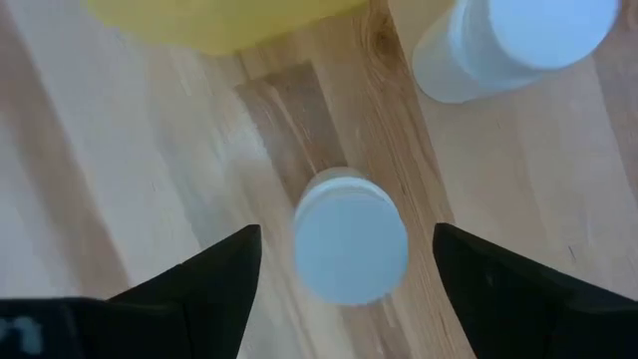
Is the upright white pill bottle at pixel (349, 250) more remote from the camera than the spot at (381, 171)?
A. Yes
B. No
B
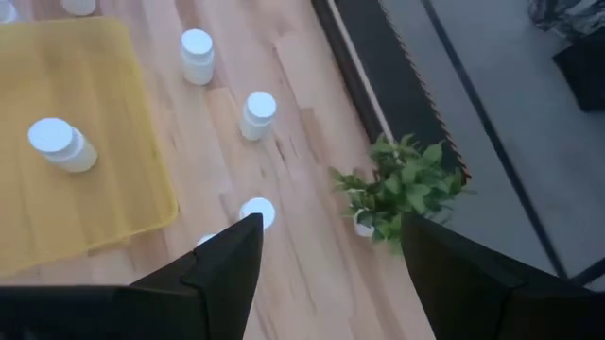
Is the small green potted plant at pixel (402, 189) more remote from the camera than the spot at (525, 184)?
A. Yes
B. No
B
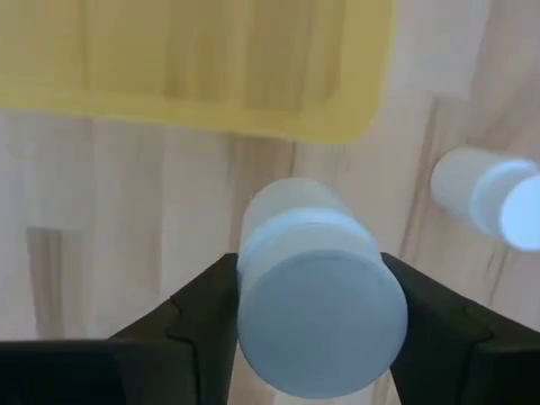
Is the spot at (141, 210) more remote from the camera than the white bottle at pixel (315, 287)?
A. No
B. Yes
B
